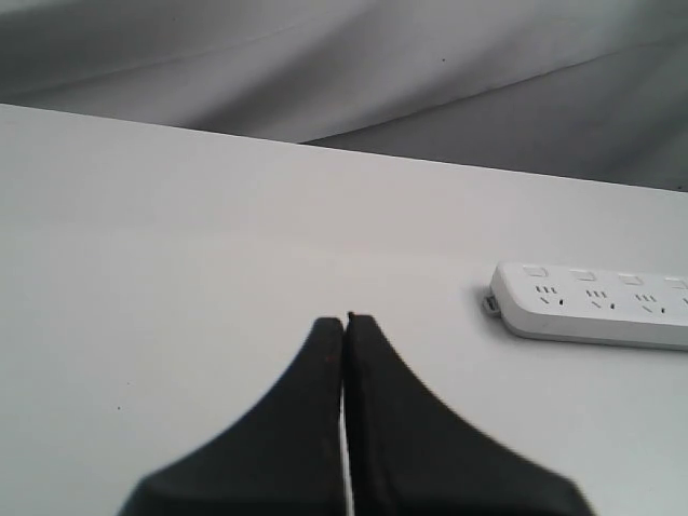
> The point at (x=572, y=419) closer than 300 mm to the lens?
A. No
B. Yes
A
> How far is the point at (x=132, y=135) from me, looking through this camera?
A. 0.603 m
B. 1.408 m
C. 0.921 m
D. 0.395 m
A
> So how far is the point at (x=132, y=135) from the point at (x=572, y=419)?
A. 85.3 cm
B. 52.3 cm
B
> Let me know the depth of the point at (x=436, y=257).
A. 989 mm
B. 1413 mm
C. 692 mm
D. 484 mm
D
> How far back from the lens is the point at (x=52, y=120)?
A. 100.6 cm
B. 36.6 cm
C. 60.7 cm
C
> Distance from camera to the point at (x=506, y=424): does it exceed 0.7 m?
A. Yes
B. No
B
